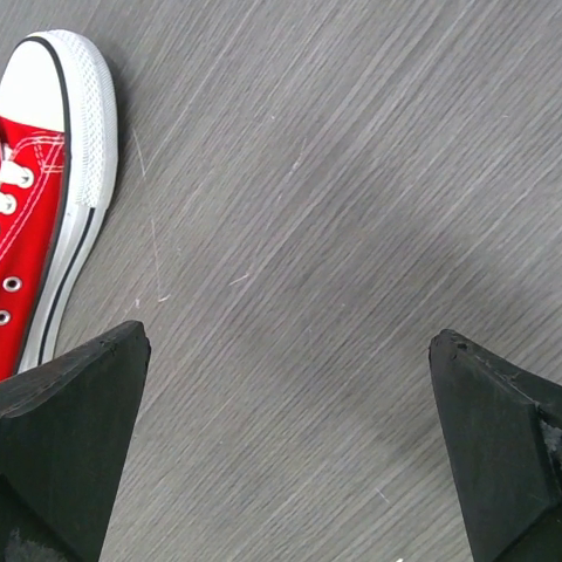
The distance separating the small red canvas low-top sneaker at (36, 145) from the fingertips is 7.1 inches.
